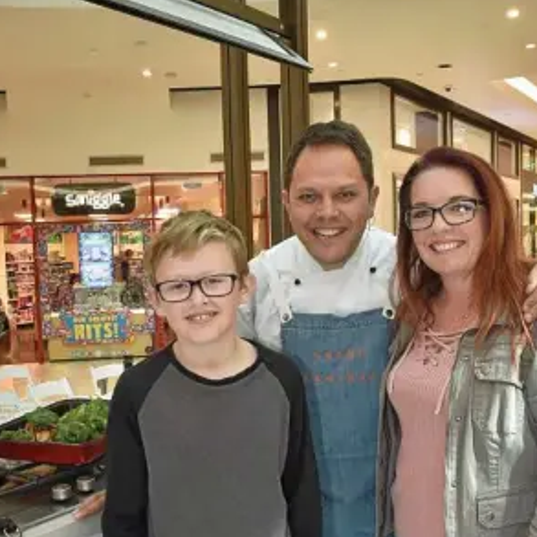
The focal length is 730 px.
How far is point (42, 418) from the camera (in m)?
1.887
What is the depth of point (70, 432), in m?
1.793
